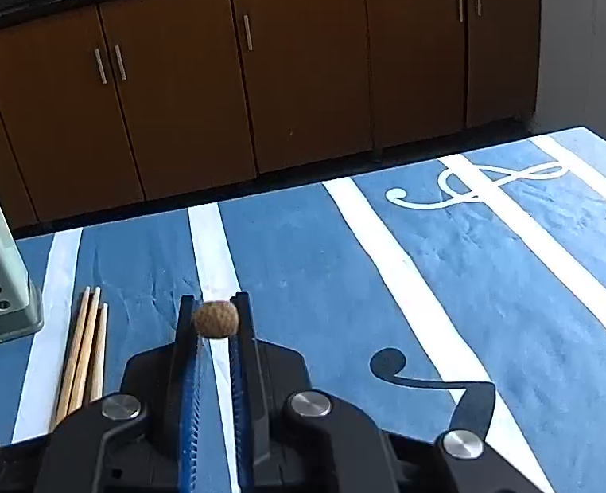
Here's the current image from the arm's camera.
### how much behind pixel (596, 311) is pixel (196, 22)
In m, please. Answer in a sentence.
The camera's distance to pixel (196, 22) is greater than its distance to pixel (596, 311) by 0.955 meters.

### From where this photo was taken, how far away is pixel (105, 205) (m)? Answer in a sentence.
The camera depth at pixel (105, 205) is 1.526 meters.

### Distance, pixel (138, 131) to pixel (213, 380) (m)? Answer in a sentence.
A straight line from pixel (138, 131) to pixel (213, 380) would be 1.273 meters long.

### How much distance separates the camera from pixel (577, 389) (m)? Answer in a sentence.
By my estimate, pixel (577, 389) is 0.264 meters from the camera.

